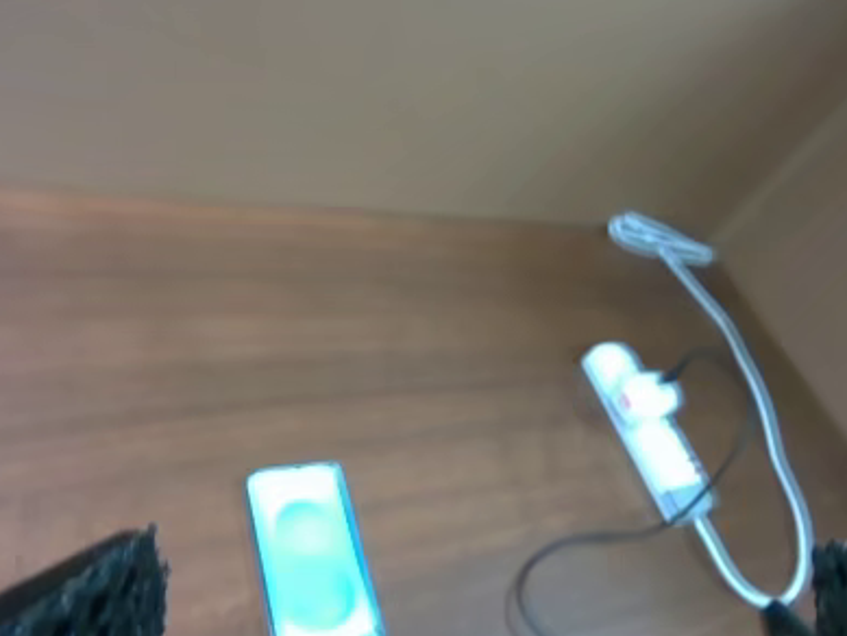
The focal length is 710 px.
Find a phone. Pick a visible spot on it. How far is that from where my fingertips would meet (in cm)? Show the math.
Where the fingertips would meet: pixel (497, 572), depth ≈ 9.5 cm
Phone: pixel (316, 580), depth ≈ 48.6 cm
Ahead = object depth - fingertip depth = 48.6 - 9.5 = 39.1 cm
Right of the fingertips ≈ -12.9 cm
Down from the fingertips ≈ 14.4 cm
Total distance = √(ahead² + right² + down²) = √(39.1² + (-12.9)² + 14.4²) = 43.6 cm
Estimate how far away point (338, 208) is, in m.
0.745
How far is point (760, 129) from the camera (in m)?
0.956
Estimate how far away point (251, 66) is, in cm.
57.3
